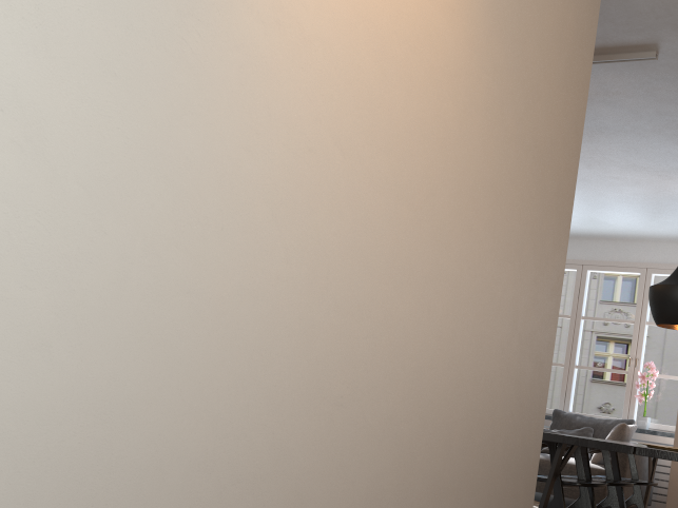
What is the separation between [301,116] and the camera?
228cm

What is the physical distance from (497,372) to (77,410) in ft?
6.27

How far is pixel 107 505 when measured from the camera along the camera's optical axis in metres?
1.80

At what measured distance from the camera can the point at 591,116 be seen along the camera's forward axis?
20.6 ft

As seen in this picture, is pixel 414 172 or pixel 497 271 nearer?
pixel 414 172

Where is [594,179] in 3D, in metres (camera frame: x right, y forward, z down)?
(2.12, 7.80, -0.61)

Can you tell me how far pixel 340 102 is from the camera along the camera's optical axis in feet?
7.91

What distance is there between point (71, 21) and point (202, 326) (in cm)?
67

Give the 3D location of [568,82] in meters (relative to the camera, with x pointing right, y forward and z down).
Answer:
(0.91, 3.74, -0.67)

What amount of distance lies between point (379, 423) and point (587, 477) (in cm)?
379

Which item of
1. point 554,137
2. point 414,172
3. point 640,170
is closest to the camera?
point 414,172

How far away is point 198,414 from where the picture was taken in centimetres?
201

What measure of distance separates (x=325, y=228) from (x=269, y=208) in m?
0.23

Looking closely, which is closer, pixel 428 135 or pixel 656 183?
pixel 428 135

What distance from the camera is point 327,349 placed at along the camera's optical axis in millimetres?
2411

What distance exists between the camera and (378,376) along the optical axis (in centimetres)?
263

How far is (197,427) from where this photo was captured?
2006mm

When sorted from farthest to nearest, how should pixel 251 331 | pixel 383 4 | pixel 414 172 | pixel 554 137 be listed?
pixel 554 137 → pixel 414 172 → pixel 383 4 → pixel 251 331

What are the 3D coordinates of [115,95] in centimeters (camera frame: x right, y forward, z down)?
(-42, 179, -30)

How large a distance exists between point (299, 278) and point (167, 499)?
2.10 feet

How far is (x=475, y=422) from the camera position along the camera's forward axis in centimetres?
318

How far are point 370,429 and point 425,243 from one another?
0.59 metres

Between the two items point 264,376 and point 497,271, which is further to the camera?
point 497,271
